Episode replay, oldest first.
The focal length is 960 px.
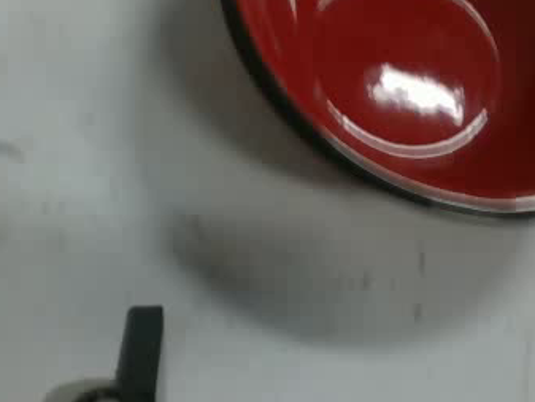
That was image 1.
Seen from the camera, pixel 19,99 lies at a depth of 29.9 cm.
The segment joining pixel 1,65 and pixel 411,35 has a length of 13.7 cm.
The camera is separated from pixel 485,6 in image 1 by 33.3 cm.
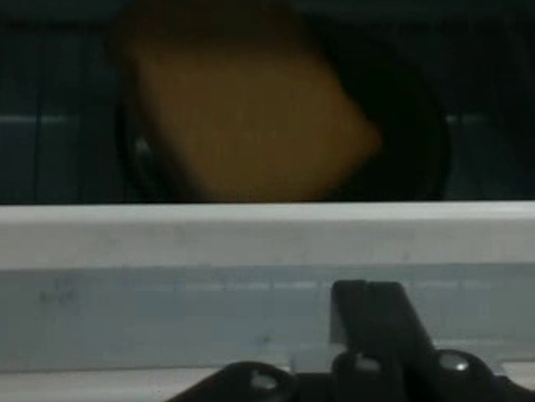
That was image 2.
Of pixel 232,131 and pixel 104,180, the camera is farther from pixel 104,180.
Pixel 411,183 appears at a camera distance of 45.5 cm.
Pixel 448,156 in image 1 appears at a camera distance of 31.7 cm.
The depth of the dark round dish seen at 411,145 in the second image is 46.5 cm.
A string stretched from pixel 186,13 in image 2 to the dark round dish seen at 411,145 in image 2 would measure 12.6 cm.
